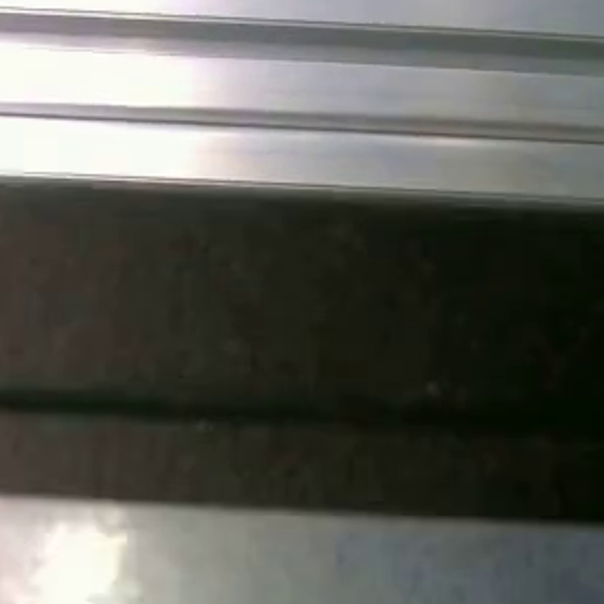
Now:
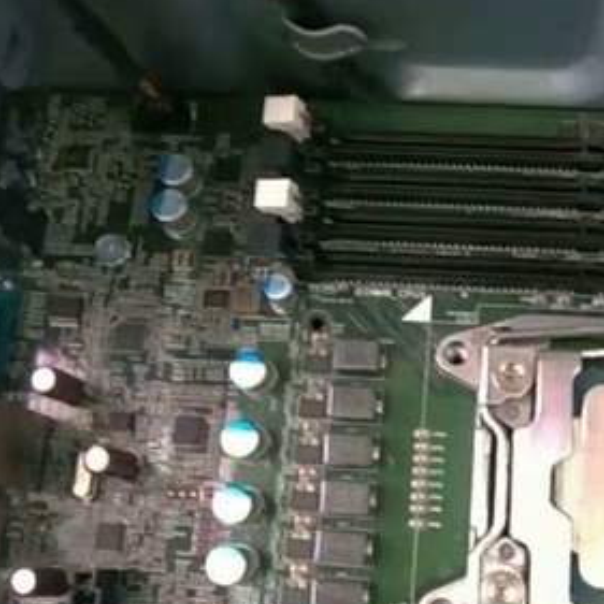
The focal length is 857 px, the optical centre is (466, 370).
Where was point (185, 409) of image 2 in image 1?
out of view
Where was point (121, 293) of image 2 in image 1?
out of view
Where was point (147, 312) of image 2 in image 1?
out of view
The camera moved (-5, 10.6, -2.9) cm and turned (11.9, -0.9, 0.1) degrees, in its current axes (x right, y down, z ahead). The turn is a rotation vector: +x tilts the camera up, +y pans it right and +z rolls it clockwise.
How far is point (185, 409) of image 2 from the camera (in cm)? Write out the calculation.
In image 1: out of view, so can't triangulate
Estimated depth: about 19.0 cm
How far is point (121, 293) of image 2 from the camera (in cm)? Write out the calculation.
In image 1: out of view, so can't triangulate
Estimated depth: about 19.6 cm
